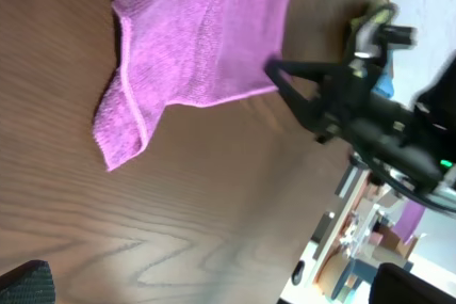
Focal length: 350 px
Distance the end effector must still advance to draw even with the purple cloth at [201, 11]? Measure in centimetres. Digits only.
23.8
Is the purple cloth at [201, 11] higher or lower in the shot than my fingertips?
Higher.
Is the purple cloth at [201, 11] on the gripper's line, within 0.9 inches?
No.
